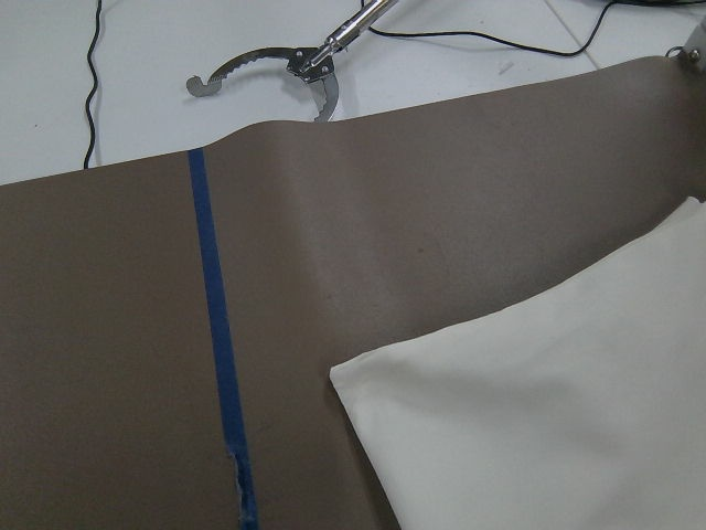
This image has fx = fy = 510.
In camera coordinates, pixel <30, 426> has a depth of 25.2 centimeters.
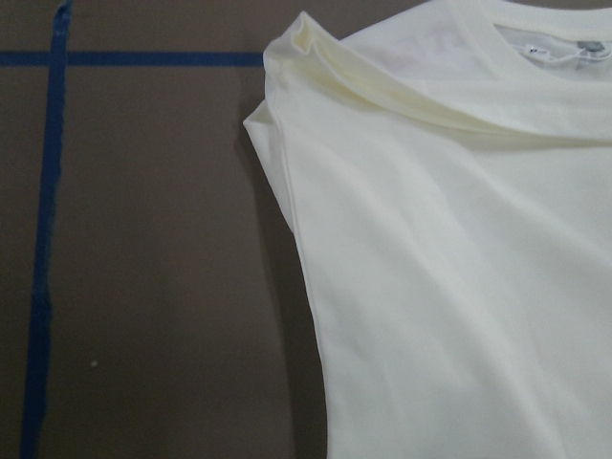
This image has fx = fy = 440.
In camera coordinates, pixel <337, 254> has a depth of 24.3 centimeters.
